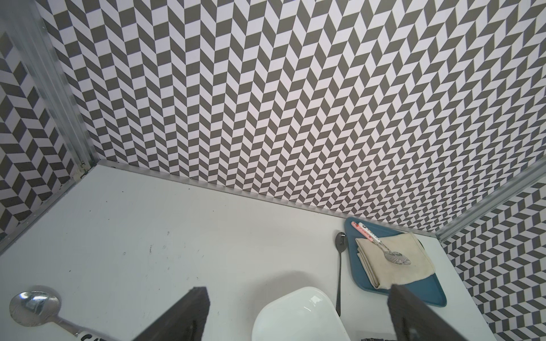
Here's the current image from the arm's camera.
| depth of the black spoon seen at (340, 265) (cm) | 52.2 |
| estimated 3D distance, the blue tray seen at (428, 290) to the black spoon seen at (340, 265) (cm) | 29.2 |
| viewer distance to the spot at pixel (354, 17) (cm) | 33.0 |
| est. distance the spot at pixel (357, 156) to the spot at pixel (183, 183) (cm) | 48.9 |
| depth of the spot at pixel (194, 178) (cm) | 54.5 |
